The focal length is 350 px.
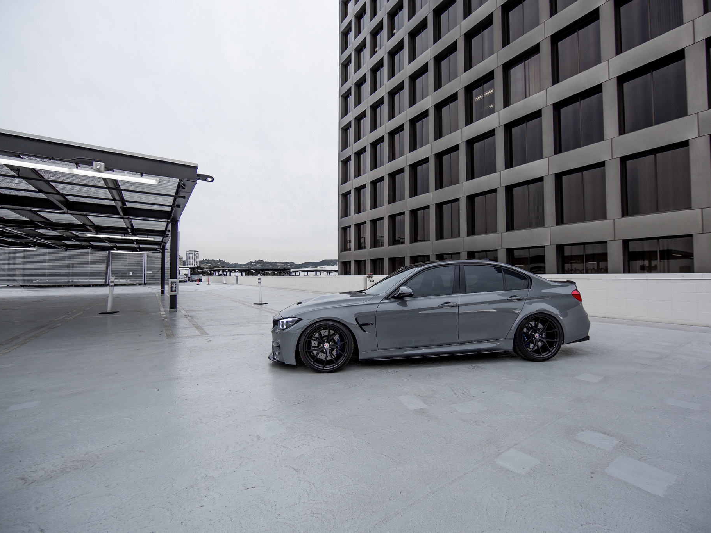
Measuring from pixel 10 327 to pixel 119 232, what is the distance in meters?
13.9

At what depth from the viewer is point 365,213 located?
90.9 feet

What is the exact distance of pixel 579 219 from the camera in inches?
534

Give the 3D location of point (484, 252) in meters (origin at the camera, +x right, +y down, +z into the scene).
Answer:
(6.66, -0.72, 17.45)

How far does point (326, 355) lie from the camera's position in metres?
4.63

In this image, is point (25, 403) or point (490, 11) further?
point (490, 11)

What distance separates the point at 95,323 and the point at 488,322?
10437 mm

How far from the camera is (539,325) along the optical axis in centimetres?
506

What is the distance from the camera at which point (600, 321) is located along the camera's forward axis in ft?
31.2

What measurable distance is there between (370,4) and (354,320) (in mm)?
32924

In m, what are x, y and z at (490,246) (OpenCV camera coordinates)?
(6.76, -0.97, 16.82)

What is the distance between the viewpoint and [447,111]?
2040 centimetres

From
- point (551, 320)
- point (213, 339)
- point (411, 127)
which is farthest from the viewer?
point (411, 127)

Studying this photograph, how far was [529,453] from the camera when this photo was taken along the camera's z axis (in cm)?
243

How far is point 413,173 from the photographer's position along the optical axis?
22873mm

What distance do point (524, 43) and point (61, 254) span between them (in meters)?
42.3

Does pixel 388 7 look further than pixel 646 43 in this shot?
Yes

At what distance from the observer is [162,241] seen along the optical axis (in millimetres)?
25050

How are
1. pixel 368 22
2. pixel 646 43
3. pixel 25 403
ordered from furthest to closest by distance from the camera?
pixel 368 22, pixel 646 43, pixel 25 403

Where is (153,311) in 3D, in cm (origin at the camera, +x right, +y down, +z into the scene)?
(-718, 164, 1276)

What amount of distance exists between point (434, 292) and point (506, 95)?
15852mm

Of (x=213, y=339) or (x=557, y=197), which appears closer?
(x=213, y=339)

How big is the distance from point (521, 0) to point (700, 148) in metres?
11.3
